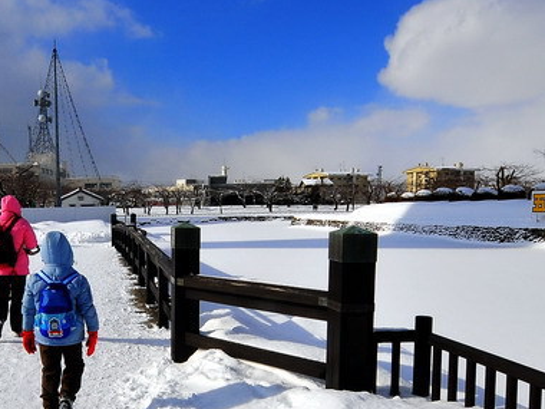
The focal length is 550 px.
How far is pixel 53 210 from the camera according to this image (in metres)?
34.1

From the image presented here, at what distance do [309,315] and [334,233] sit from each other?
2.14 feet

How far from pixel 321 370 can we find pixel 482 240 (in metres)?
24.4

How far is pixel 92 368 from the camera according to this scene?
4.78m

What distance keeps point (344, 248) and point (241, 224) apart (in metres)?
36.2

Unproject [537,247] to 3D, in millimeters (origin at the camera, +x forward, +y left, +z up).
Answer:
(23524, -9697, -1858)

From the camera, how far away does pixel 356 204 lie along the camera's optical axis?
73747 mm

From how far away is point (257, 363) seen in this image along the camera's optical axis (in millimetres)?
4740

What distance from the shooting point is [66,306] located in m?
3.50

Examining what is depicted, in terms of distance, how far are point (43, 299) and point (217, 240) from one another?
2340cm

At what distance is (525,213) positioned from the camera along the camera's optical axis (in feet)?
90.9

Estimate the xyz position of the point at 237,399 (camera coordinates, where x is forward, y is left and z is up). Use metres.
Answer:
(3.94, 0.29, -1.44)

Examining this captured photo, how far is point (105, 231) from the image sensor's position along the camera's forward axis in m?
24.3

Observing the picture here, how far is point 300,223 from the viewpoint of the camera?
128 ft

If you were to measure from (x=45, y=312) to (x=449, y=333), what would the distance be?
6665 mm

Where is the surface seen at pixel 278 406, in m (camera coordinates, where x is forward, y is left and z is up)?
(3.85, -0.01, -1.45)

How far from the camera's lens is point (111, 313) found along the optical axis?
23.8ft

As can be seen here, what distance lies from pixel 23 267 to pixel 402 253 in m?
17.8
